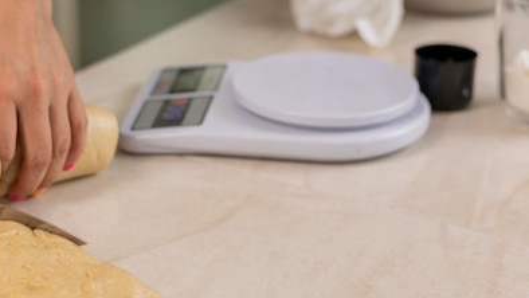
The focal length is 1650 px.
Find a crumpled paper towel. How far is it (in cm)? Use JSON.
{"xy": [347, 4], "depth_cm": 148.6}
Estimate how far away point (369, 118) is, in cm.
123.8
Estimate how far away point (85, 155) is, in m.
1.206
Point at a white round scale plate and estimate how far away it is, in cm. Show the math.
Position in the image: (325, 89)
Endpoints: (232, 85), (418, 94)
Span in pixels = sqrt((418 - 232)**2 + (94 - 85)**2) = 186 px
Physical span ~ 14.4 cm
Depth = focal length * physical span / span in pixels = 1650 * 14.4 / 186 = 127.7 cm
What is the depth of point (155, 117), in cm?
128.5
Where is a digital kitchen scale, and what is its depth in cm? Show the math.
Position in the image: (278, 108)
Endpoints: (128, 113), (428, 105)
Span in pixels = sqrt((428 - 128)**2 + (113 - 105)**2) = 300 px
Physical span ~ 23.1 cm
Depth = focal length * physical span / span in pixels = 1650 * 23.1 / 300 = 127.0 cm
